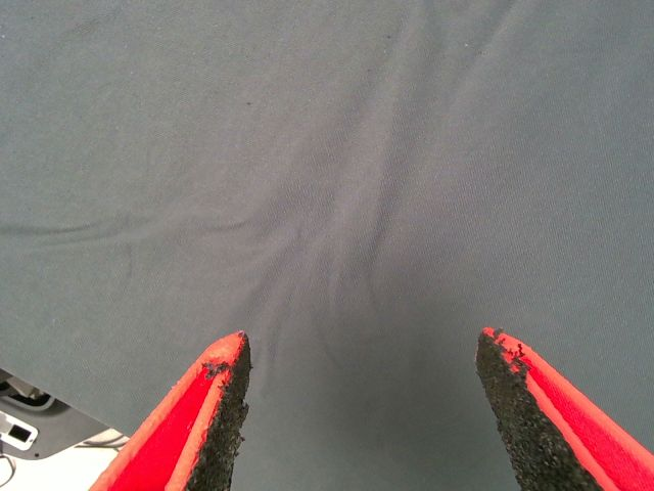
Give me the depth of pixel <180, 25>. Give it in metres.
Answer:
0.180 metres
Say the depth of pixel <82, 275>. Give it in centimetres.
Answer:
19.9 centimetres
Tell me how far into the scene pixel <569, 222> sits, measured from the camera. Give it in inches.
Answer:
8.1 inches
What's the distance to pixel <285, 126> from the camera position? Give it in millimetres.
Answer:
190 millimetres
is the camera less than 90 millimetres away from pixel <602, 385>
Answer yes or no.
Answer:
No
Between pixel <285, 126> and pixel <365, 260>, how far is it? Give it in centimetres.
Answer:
7.7 centimetres
